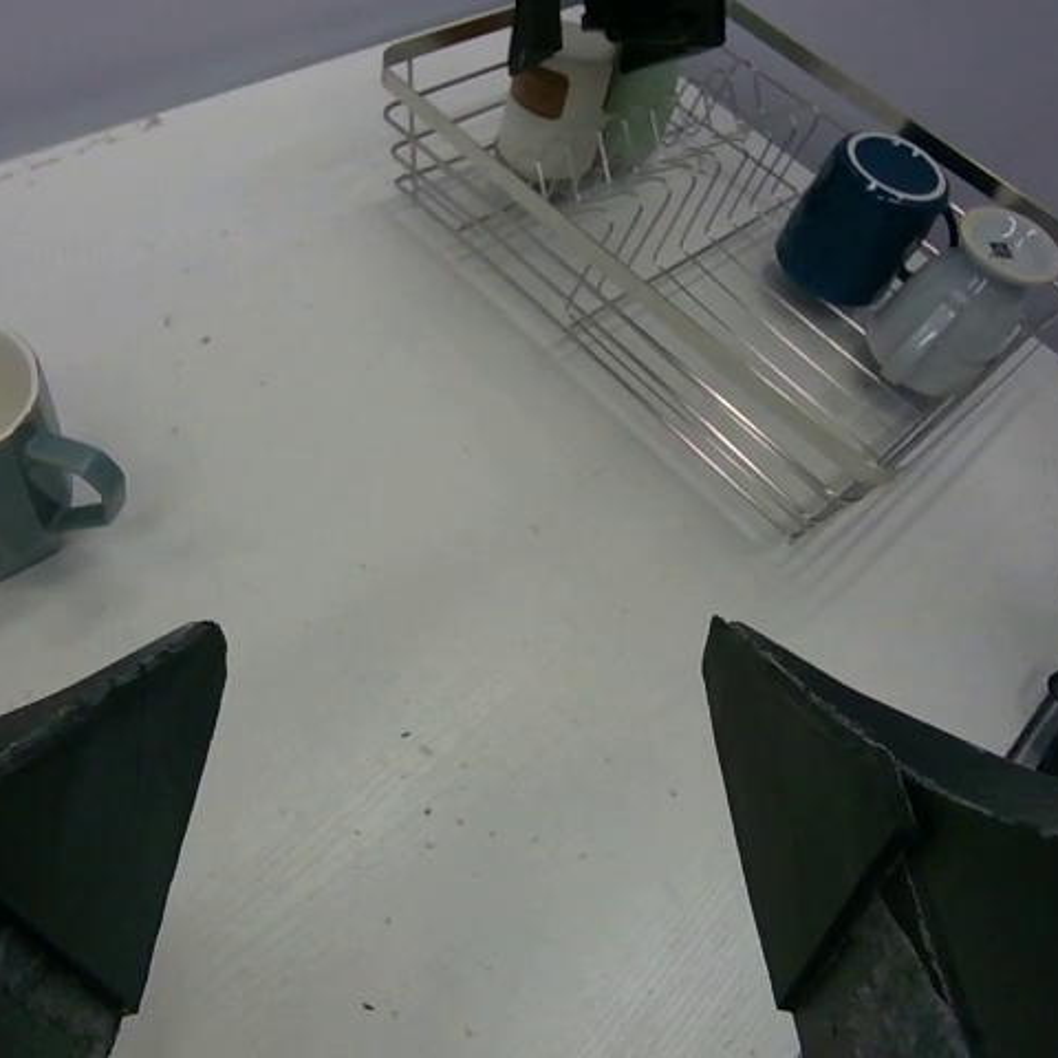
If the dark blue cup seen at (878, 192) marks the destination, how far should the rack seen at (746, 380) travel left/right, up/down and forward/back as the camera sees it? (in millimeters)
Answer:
113 right, 139 up and 97 forward
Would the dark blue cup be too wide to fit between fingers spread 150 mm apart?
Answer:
Nope.
